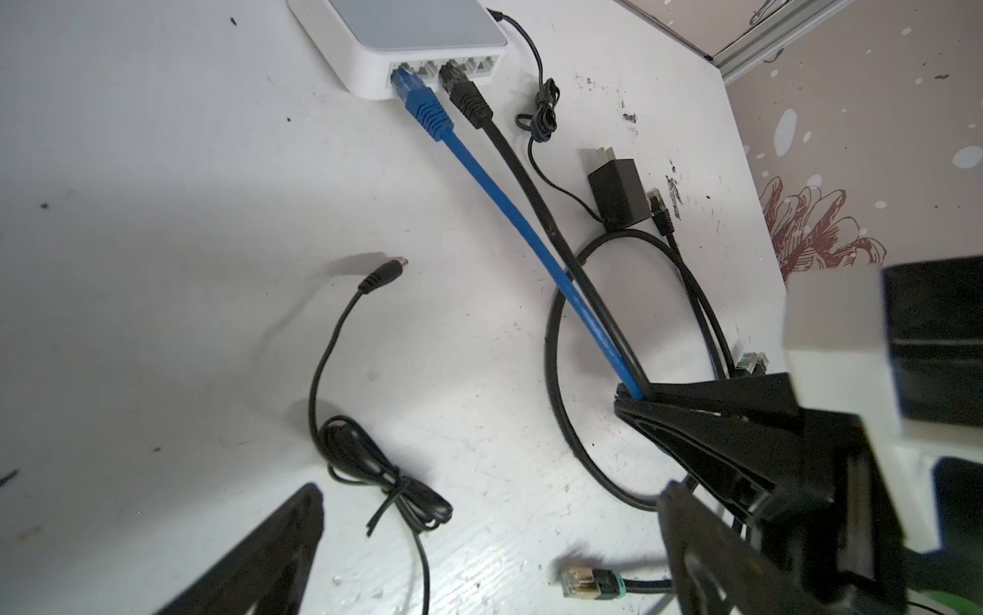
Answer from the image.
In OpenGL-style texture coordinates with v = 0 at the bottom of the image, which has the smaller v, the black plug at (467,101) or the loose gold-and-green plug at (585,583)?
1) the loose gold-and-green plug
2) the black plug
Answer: 1
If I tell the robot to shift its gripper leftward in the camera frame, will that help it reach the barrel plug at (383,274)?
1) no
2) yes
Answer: 2
